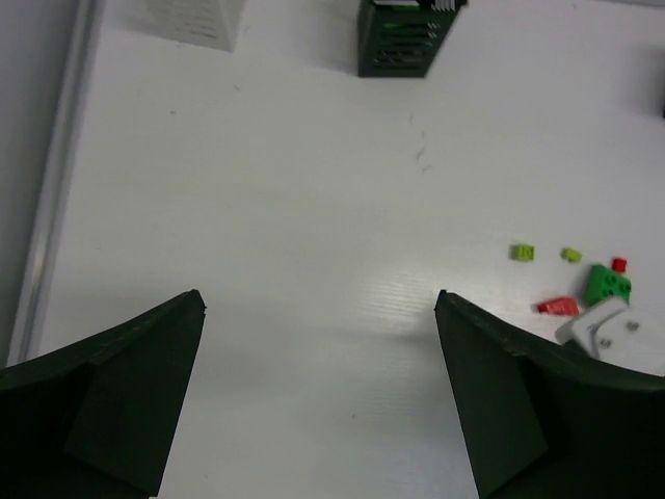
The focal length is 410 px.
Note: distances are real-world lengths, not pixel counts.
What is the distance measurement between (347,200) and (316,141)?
70mm

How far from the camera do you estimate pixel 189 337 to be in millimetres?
137

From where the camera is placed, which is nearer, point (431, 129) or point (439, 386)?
point (439, 386)

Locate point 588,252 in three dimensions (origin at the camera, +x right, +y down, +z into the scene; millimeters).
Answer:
(268, 2, 430)

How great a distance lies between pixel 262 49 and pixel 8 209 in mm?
321

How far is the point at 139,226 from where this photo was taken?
0.400 meters

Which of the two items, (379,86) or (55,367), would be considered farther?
(379,86)

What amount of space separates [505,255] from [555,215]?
2.84 inches

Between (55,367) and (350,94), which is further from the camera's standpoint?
(350,94)

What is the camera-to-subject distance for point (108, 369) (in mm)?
89

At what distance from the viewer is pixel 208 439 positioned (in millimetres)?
379

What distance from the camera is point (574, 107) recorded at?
1.478 ft

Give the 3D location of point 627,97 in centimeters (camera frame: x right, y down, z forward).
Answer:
(32.9, -17.3, 45.7)

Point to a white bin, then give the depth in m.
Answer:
(191, 19), 0.387 m

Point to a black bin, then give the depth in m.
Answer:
(400, 42), 0.377 m

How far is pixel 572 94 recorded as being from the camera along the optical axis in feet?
1.485

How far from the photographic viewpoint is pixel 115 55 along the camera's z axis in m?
0.421

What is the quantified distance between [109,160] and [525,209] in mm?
432

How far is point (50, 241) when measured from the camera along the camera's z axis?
0.393m
